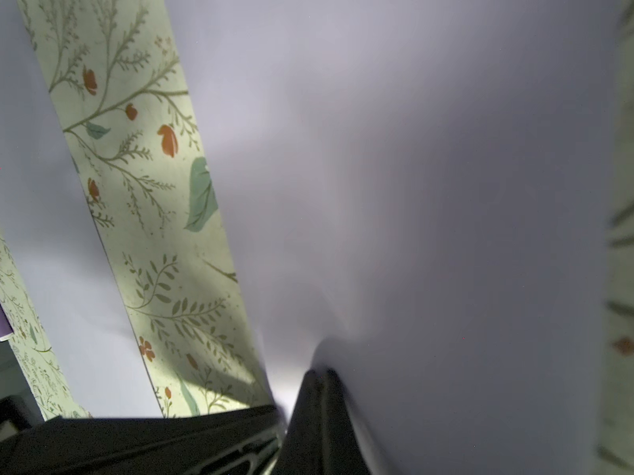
Q1. How much is the distance from point [398, 116] to point [245, 320] in cm? Leave out the unit.
A1. 9.2

Q2. Range to point [398, 116] in cm? Leave out the unit.
A2. 6.1

Q3. Is point [378, 301] less than 6 centimetres away from where the picture was taken? Write 1 for yes and 0 for no.
A3. 0

Q4. How far away does point [245, 320] sit from the point where this was shot in cm? Leave out the unit.
A4. 11.2

Q5. Depth reading at point [50, 256] in cm? Leave out the unit.
A5. 21.5

Q6. Can you tell how far point [228, 359] is from the camera in cm? Leave out the unit.
A6. 12.6

Q7. Give the depth of point [472, 149] relative to the camera. (in cm) Leave out the unit.
A7. 5.6

Q8. i need the depth for point [119, 278]
(in cm) Leave out the unit.
A8. 16.3

